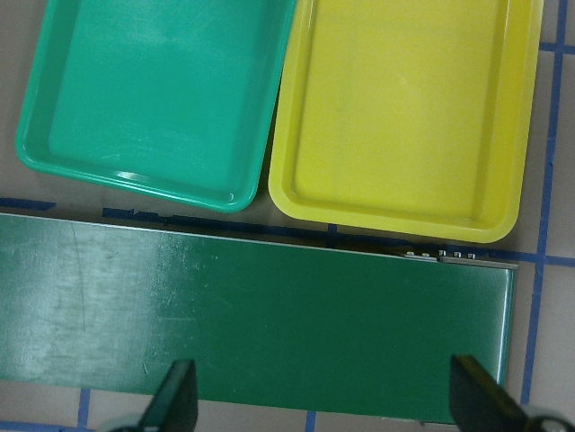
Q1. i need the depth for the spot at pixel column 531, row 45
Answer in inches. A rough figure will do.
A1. Looks like 17 inches.

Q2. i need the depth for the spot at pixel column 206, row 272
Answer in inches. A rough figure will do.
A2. Looks like 15 inches.

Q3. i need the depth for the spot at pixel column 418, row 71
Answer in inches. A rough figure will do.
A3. Looks like 18 inches.

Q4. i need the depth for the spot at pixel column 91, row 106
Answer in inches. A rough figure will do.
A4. Looks like 18 inches.

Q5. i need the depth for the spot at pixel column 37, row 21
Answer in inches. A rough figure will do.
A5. Looks like 18 inches.

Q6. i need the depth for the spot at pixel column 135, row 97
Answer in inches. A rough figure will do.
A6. Looks like 18 inches.

